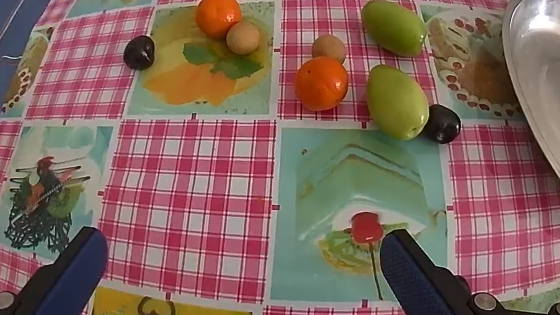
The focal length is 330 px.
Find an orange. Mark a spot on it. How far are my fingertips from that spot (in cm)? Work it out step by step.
Where the fingertips would meet: pixel (241, 218), depth ≈ 13.1 cm
Orange: pixel (321, 79), depth ≈ 20.8 cm
Forward = object depth - fingertip depth = 20.8 - 13.1 = 7.7 cm
Right of the fingertips ≈ 5.2 cm
Down from the fingertips ≈ -6.8 cm
Straight-line distance = sqrt(forward^2 + right^2 + down^2) = sqrt(7.7^2 + 5.2^2 + (-6.8)^2) = 11.5 cm
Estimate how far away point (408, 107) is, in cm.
18.7
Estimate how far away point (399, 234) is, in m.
0.098
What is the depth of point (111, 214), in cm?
22.2
